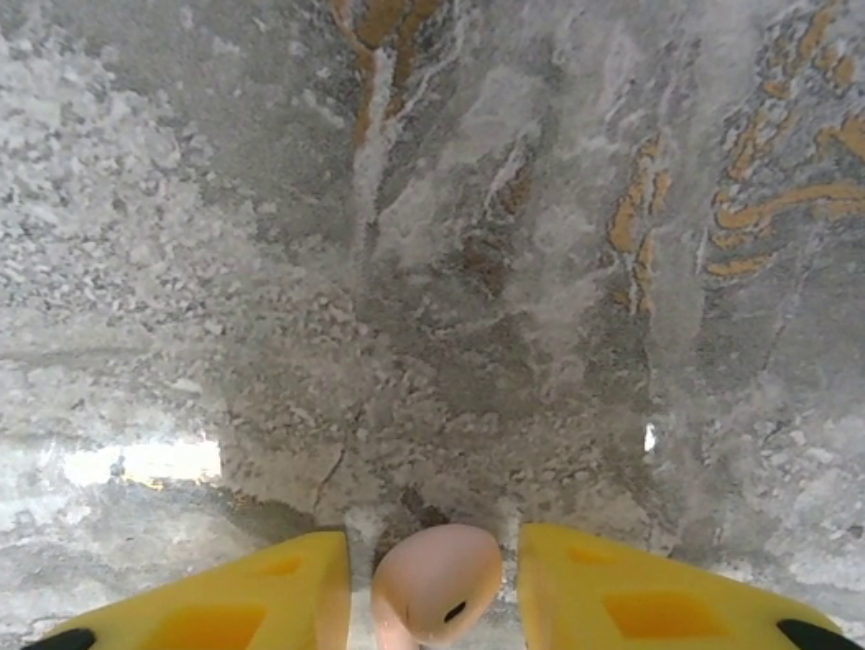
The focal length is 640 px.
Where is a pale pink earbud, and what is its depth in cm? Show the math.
Pixel: (436, 583)
Edges: (378, 567), (462, 633)
Span in pixels = sqrt((462 - 378)^2 + (633 - 567)^2) = 107 px
Real span ≈ 1.5 cm
Distance from the camera = focal length * real span / span in pixels = 640 * 1.5 / 107 = 9.0 cm
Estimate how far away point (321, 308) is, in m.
0.079
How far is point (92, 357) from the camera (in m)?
0.082
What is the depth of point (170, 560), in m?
0.093
